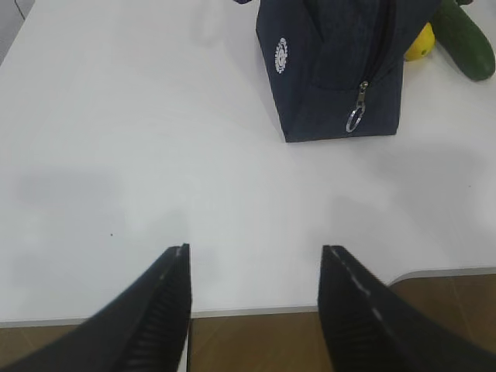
Centering the tool tip on the bag at pixel column 325, row 70 calls for a sideways translation of 6.6 cm to the right.
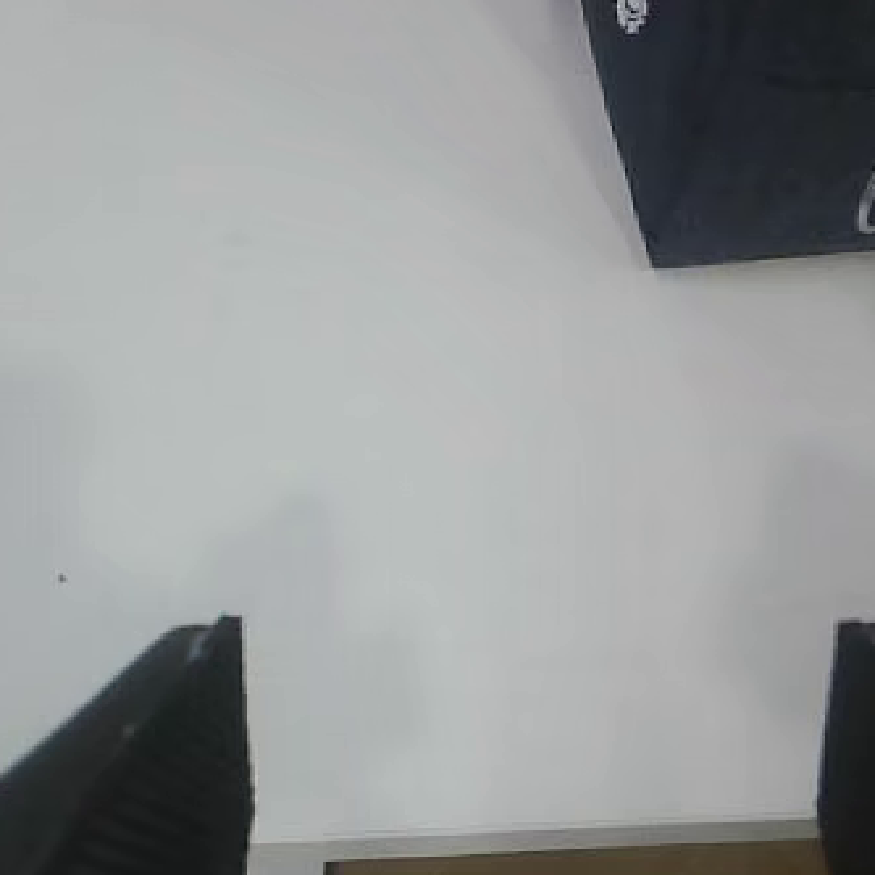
Centering the tool tip on the bag at pixel column 829, row 11 calls for a sideways translation of 7.9 cm to the right.
